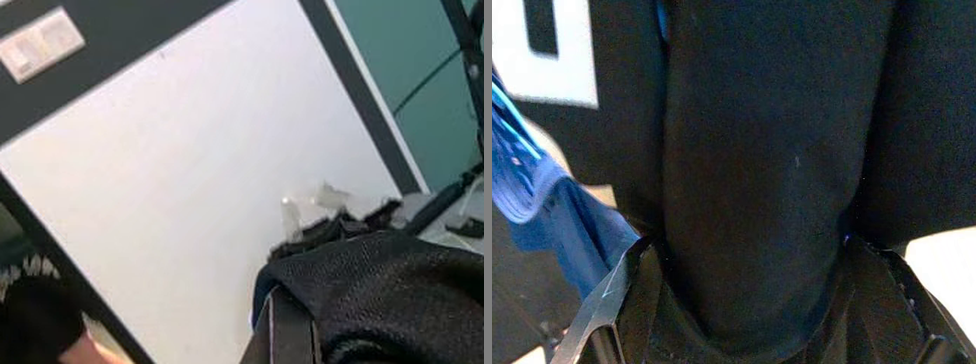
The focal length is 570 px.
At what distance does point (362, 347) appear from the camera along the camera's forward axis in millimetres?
78

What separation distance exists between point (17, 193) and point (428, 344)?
3.865ft

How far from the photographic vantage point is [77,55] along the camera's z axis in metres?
1.19

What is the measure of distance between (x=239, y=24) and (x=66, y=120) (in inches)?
17.60

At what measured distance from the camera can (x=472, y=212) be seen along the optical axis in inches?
46.94

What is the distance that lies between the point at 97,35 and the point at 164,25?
14.7 cm

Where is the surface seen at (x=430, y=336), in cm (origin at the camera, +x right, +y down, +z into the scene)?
(2.7, 2.2, 7.8)

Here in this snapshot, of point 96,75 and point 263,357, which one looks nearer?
point 263,357

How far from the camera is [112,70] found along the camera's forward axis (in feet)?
3.99

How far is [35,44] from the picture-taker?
115.6cm

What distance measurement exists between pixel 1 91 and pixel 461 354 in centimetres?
118.7

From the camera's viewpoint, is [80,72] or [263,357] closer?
[263,357]

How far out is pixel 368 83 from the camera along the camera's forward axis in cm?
140.6

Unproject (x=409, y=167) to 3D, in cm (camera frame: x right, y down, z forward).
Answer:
(44.4, -3.8, 146.5)

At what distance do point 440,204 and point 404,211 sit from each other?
145 mm

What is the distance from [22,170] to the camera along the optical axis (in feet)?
3.79

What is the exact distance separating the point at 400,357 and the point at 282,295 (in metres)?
0.02

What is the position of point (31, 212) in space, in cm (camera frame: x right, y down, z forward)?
(-42.7, 6.3, 116.8)

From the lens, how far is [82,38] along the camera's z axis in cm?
119.0

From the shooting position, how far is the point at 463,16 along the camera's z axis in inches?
27.08
